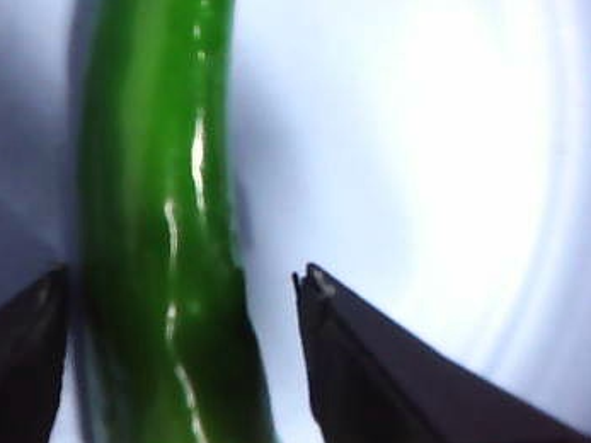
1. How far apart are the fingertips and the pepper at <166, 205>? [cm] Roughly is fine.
Approximately 2 centimetres.
